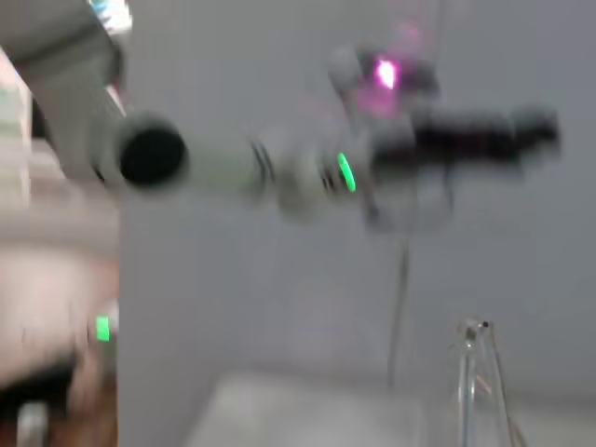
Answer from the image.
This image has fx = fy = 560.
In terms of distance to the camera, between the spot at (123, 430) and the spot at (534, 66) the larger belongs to the spot at (123, 430).
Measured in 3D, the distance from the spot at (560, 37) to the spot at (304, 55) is 12 in.
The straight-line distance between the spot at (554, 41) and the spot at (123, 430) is 30 in.
